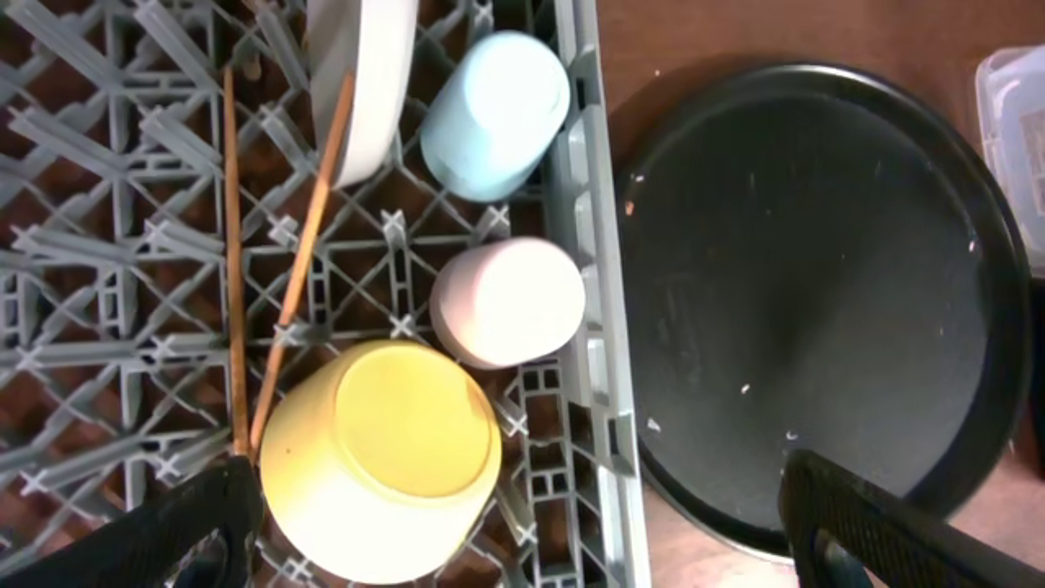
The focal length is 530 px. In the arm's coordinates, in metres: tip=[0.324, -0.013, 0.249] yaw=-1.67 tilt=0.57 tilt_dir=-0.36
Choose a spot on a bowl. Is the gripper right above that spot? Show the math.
Bowl: pixel (384, 458)
Spot straight below the gripper: (462, 393)
Error right in the image ≈ -0.036 m
Error up in the image ≈ -0.025 m
Image right, in the arm's axes = (cos(yaw), sin(yaw)) = (cos(-1.67), sin(-1.67)) = (-0.099, -0.995)
Image up, in the arm's axes = (-sin(yaw), cos(yaw)) = (0.995, -0.099)
Move = error right × image right + error up × image up = -0.036 × (-0.099, -0.995) + (-0.025) × (0.995, -0.099) = (-0.021, 0.038) m
New position = tip + move = (0.324, -0.013) + (-0.021, 0.038) = (0.303, 0.025) m
Length of the move = √((-0.021)² + 0.038²) = 0.043 m
Lined up (within 0.02 m)? 0.043 ≥ 0.02, so no
